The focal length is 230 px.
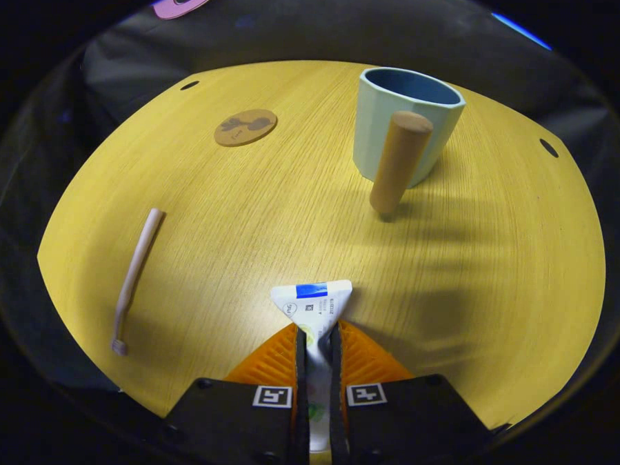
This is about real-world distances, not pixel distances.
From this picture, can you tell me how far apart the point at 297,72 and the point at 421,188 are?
370 millimetres

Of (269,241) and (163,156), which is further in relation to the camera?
(163,156)

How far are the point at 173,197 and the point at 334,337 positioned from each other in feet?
0.707

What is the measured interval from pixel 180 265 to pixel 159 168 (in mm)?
164

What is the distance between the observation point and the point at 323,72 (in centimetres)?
31.6

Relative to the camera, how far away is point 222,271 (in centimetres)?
16.3

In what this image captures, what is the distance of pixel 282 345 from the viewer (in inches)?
4.19

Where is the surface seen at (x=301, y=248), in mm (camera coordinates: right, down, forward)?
(-7, 13, 166)

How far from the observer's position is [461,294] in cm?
13.6

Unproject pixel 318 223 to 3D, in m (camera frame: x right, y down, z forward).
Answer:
(0.007, -0.008, 0.174)

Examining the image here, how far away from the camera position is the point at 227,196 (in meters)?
0.194

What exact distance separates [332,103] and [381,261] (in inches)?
9.63

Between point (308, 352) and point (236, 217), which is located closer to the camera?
point (308, 352)

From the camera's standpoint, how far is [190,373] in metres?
0.125

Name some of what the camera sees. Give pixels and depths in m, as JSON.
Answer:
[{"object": "light blue cup", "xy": [376, 126], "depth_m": 0.133}, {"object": "wooden desktop", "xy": [261, 208], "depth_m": 0.185}, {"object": "pale toothbrush", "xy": [132, 272], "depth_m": 0.160}, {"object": "wooden handle", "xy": [399, 163], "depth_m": 0.107}, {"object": "white toothpaste tube", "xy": [312, 302], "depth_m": 0.130}, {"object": "round brown coaster", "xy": [246, 127], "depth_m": 0.237}]

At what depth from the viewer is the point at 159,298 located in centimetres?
15.5

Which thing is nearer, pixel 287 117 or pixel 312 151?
pixel 312 151

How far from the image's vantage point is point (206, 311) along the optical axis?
0.489ft
